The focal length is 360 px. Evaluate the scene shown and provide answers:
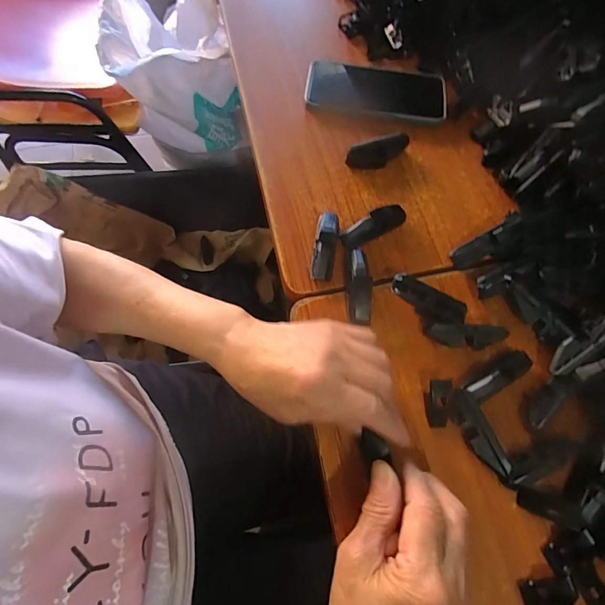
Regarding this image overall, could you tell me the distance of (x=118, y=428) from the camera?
0.269 metres

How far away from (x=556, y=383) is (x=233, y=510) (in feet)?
1.201

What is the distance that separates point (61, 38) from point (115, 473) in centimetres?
97.3

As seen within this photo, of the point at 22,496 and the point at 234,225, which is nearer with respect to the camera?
the point at 22,496

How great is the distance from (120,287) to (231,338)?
10.9 centimetres

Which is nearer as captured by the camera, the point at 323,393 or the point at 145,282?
the point at 323,393

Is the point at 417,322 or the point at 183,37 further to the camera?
the point at 183,37

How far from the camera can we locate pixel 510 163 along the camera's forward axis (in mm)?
398

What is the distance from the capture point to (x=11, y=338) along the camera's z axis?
22.5cm

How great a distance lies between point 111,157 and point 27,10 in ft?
1.098

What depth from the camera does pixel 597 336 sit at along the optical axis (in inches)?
12.19

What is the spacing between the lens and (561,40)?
43.9 centimetres

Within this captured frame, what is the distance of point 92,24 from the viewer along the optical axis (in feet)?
2.529

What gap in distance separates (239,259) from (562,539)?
820mm

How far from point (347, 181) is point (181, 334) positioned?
24.0 centimetres

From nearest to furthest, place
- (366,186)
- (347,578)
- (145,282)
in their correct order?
1. (347,578)
2. (145,282)
3. (366,186)

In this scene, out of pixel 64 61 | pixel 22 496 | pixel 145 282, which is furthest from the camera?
pixel 64 61

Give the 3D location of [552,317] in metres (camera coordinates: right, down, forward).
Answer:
(0.227, 0.014, 0.330)

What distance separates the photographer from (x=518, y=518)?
11.35 inches

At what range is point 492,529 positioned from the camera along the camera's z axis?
28.7 cm

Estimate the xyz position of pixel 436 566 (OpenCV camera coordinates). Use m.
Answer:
(0.075, 0.148, 0.204)

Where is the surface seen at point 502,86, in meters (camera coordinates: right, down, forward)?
(0.241, -0.260, 0.437)

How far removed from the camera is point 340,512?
28.0cm
